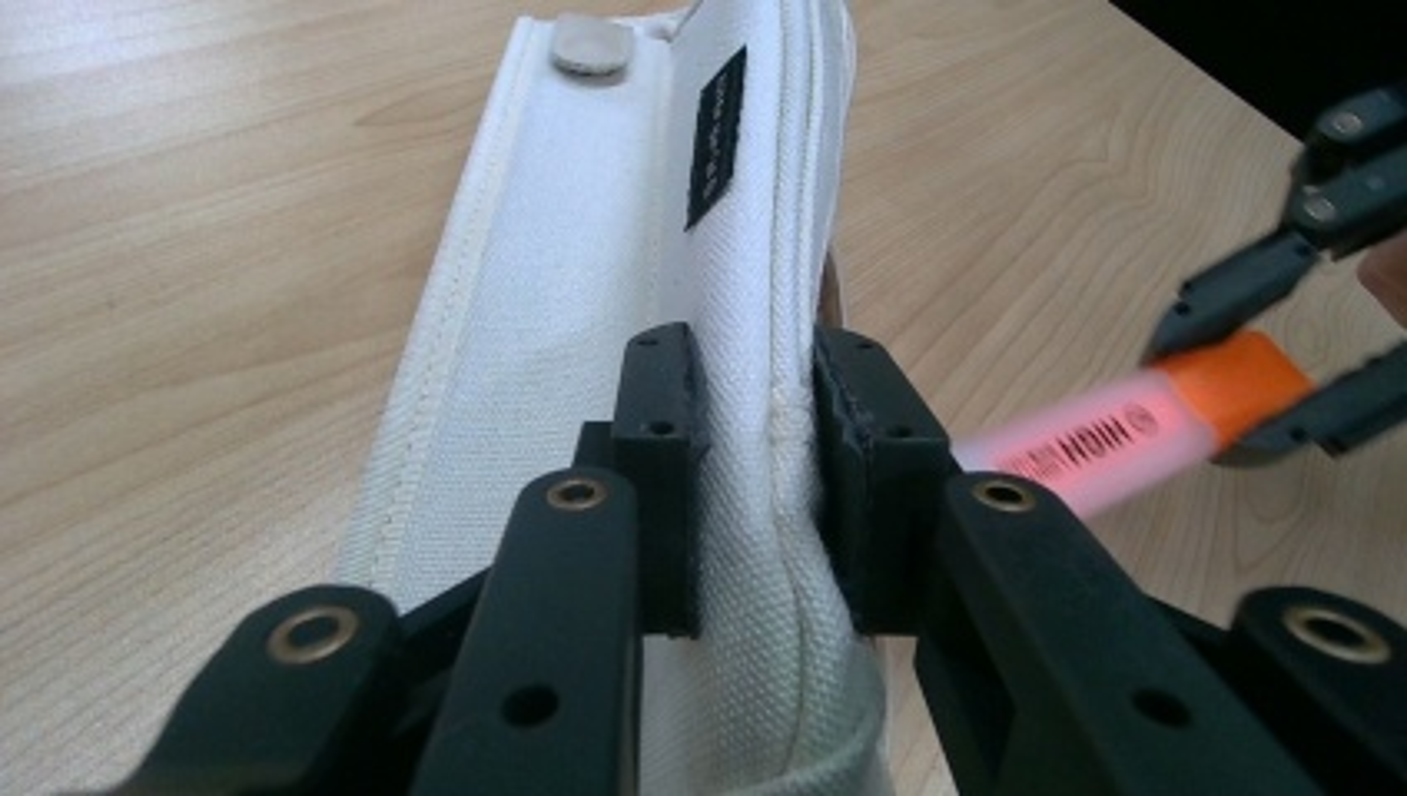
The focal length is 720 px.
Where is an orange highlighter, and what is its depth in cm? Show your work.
Location: (1110, 439)
Endpoints: (1119, 384), (1158, 479)
Apparent span = sqrt((1158 - 1119)^2 + (479 - 384)^2) = 103 px
True span ≈ 2.3 cm
Distance = focal length * true span / apparent span = 720 * 2.3 / 103 = 16.1 cm
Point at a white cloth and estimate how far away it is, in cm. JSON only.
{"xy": [572, 263], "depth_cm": 19.8}
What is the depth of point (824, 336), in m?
0.112
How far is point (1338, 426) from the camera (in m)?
0.154
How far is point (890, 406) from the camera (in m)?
0.088
